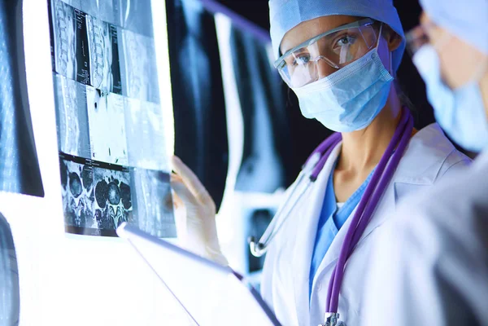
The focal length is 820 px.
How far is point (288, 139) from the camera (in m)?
1.557
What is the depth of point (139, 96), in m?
1.091
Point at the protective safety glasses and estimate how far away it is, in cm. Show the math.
Position in the image: (327, 52)
Endpoints: (281, 74), (376, 28)
Apparent size = √((376 − 281)² + (74 − 28)²) = 106 px
True size ≈ 13.9 cm
Depth = focal length × true size ÷ apparent size = 820 × 13.9 ÷ 106 = 107.5 cm
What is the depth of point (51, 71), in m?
0.933
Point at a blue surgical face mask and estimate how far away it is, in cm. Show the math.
Position in the image: (348, 94)
Endpoints: (303, 116), (389, 73)
Apparent size = √((389 − 303)² + (116 − 73)²) = 96 px
True size ≈ 12.6 cm
Depth = focal length × true size ÷ apparent size = 820 × 12.6 ÷ 96 = 107.6 cm
